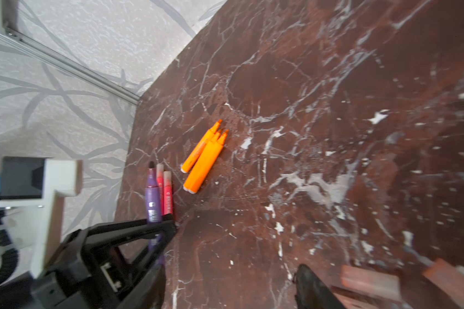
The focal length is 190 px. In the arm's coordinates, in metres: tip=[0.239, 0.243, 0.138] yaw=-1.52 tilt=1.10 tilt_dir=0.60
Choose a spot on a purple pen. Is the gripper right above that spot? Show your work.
Purple pen: at (153, 189)
Going straight down, the gripper lands at: (321, 261)
Offset right in the picture ≈ -0.114 m
Offset up in the picture ≈ 0.066 m
Picture right, in the arm's axes = (cos(yaw), sin(yaw)) = (cos(-1.52), sin(-1.52)) = (0.051, -0.999)
Picture up, in the arm's axes = (-sin(yaw), cos(yaw)) = (0.999, 0.051)
Move = offset right × picture right + offset up × picture up = -0.114 × (0.051, -0.999) + 0.066 × (0.999, 0.051) = (0.060, 0.117) m
Goal = tip + move = (0.239, 0.243) + (0.060, 0.117) = (0.299, 0.360) m
Length of the move = √(0.060² + 0.117²) = 0.131 m
Lined up (within 0.02 m)? 0.131 ≥ 0.02, so no
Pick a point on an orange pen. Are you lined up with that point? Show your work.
Orange pen: at (190, 162)
Going straight down, the gripper lands at: (321, 261)
Offset right in the picture ≈ -0.205 m
Offset up in the picture ≈ 0.156 m
Picture right, in the arm's axes = (cos(yaw), sin(yaw)) = (cos(-1.52), sin(-1.52)) = (0.051, -0.999)
Picture up, in the arm's axes = (-sin(yaw), cos(yaw)) = (0.999, 0.051)
Move = offset right × picture right + offset up × picture up = -0.205 × (0.051, -0.999) + 0.156 × (0.999, 0.051) = (0.145, 0.213) m
Goal = tip + move = (0.239, 0.243) + (0.145, 0.213) = (0.384, 0.456) m
Length of the move = √(0.145² + 0.213²) = 0.258 m
Lined up (within 0.02 m)? 0.258 ≥ 0.02, so no
